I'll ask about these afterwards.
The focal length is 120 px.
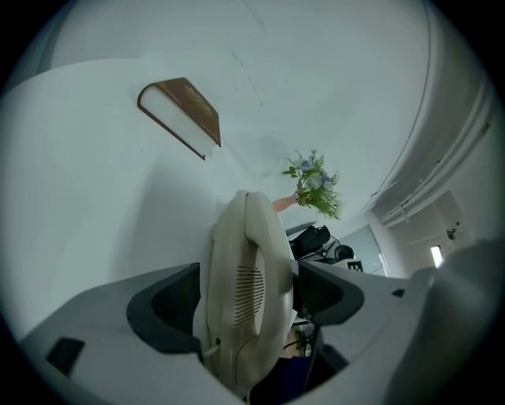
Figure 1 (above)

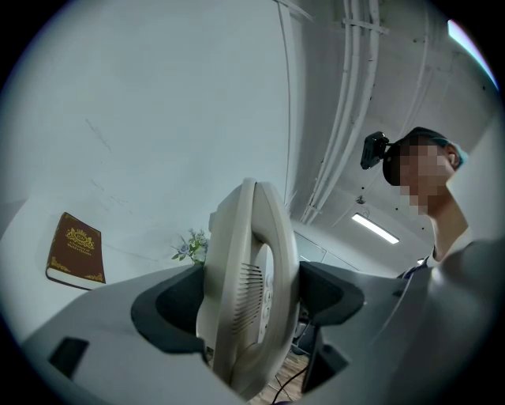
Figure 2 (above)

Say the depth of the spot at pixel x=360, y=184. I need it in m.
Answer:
About 2.051 metres.
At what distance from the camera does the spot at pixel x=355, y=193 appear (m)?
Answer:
The depth is 2.295 metres.
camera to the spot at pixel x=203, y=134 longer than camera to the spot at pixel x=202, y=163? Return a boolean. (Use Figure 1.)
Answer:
False
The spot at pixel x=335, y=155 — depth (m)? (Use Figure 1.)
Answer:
Looks like 0.573 metres.
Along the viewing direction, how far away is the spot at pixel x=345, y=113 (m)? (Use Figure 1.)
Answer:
Roughly 0.366 metres from the viewpoint.
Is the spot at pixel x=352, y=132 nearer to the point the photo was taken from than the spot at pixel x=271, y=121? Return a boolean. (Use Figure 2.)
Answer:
False
